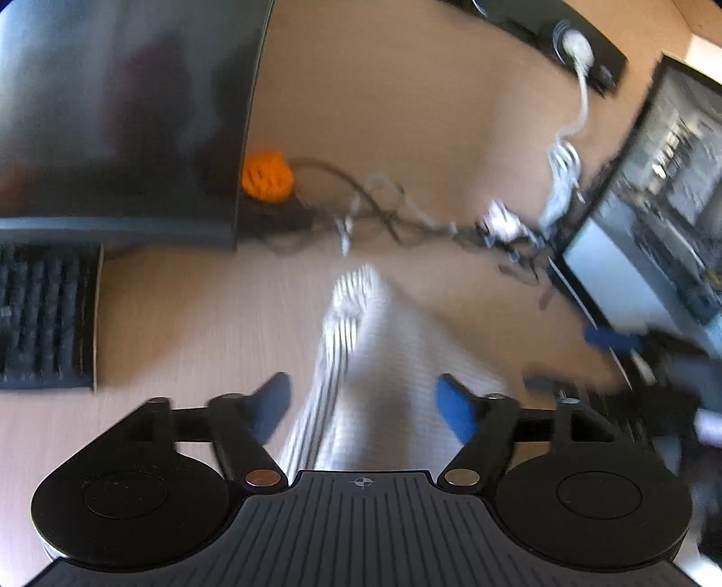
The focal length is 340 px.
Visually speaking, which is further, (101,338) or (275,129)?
(275,129)

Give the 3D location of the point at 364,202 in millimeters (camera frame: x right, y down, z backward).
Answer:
(1, -93, -330)

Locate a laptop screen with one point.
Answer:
(654,203)

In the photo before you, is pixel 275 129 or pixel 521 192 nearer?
pixel 275 129

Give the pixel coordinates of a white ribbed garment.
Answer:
[384, 361]

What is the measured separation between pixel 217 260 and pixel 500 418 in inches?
12.06

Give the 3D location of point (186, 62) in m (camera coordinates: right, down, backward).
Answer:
(-0.095, -0.124, -0.129)

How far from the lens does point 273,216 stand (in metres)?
0.34

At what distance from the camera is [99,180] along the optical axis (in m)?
0.15

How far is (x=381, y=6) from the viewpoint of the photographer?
0.829ft

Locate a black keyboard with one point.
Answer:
(45, 316)

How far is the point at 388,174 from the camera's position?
16.06 inches

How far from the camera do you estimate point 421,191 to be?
17.17 inches

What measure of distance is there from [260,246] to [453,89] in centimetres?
29.1

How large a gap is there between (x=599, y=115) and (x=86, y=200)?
0.63 m

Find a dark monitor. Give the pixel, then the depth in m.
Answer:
(118, 113), 0.133 m

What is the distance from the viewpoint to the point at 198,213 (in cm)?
18.6

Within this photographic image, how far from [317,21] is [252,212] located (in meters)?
0.22

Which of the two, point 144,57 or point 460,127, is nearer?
point 144,57

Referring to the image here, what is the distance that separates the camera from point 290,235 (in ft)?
1.22

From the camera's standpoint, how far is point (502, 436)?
0.07 meters
